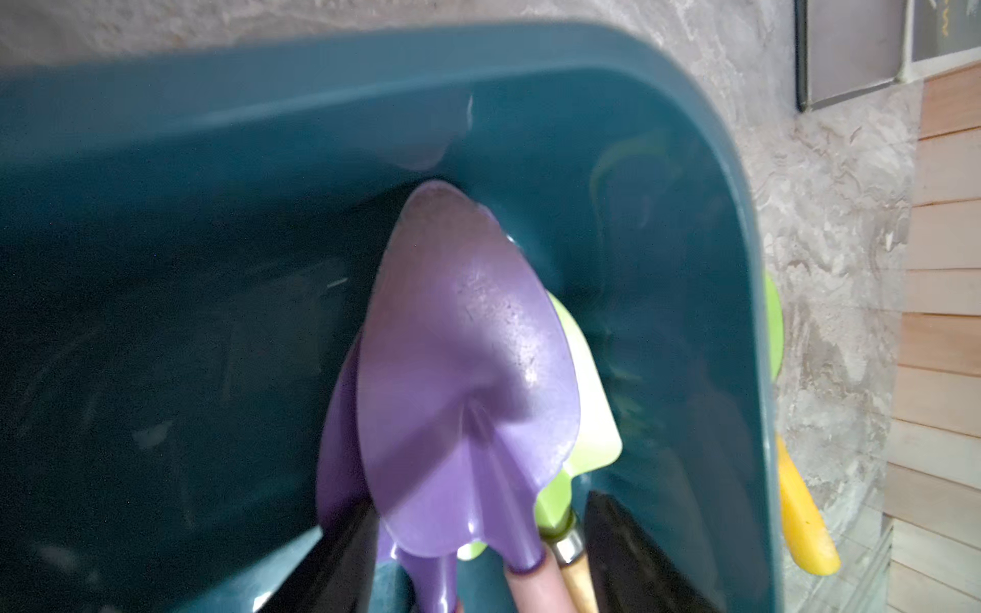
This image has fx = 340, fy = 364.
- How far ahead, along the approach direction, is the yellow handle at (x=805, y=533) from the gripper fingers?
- 7.7 cm
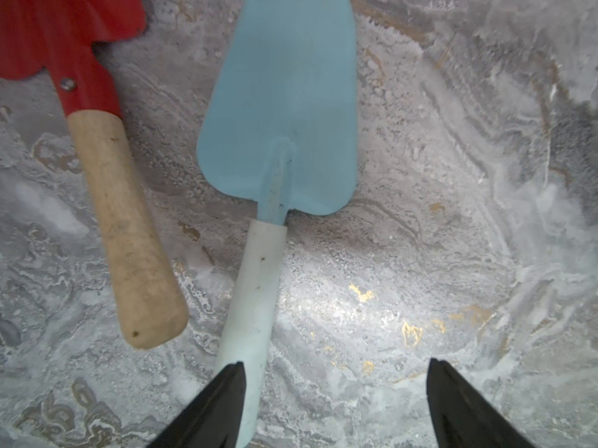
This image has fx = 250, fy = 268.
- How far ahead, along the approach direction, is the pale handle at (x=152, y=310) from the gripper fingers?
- 0.9 cm
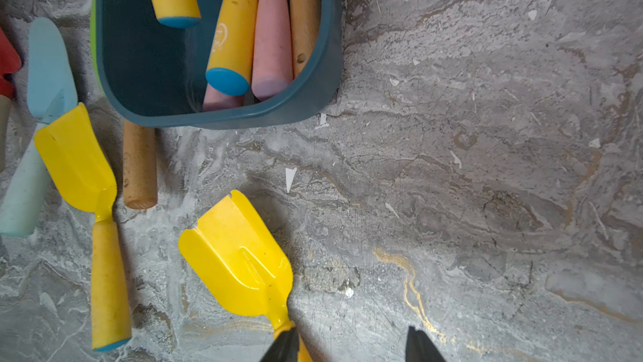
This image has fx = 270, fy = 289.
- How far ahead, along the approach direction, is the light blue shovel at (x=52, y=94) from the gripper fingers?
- 21.9 cm
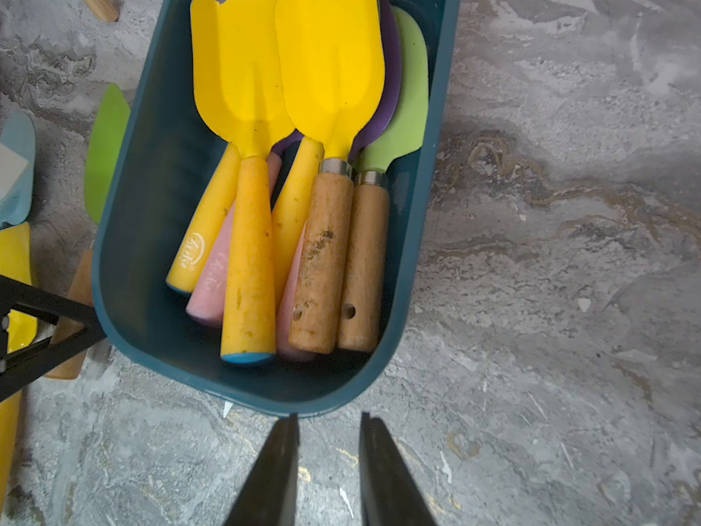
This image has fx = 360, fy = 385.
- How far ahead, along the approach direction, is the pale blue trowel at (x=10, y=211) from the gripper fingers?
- 22.0 cm
